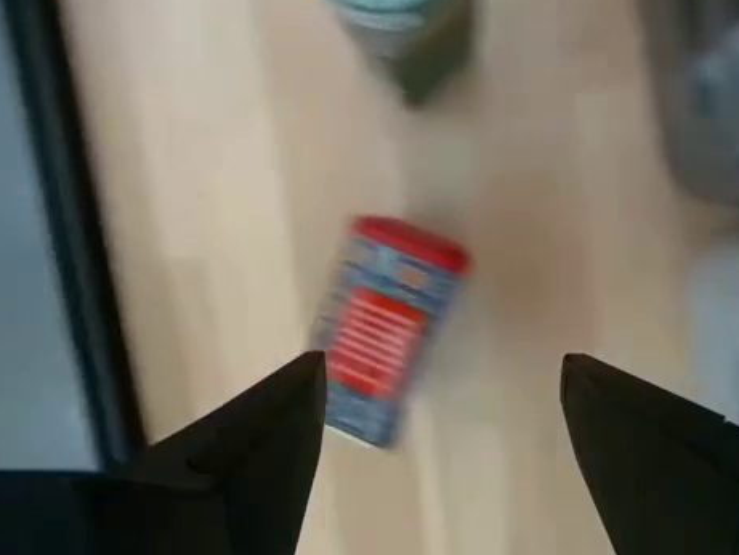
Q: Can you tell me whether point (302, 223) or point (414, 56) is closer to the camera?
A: Should be point (414, 56).
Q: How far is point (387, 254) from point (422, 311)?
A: Around 2.4 centimeters.
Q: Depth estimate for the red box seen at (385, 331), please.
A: Maybe 18.9 centimeters.
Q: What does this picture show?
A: A blurry view past two dark gripper fingers shows a small red and blue rectangular item on a pale surface, with a greenish object above it, grey and whitish objects at the right and a black-edged object at the left.
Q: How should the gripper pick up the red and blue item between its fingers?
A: Line the fingers up with its two long sides and close them gently so it isn't crushed.
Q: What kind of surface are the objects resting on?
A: They are on a light tan surface that looks like wood.
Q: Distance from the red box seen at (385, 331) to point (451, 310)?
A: Looks like 7.1 centimeters.
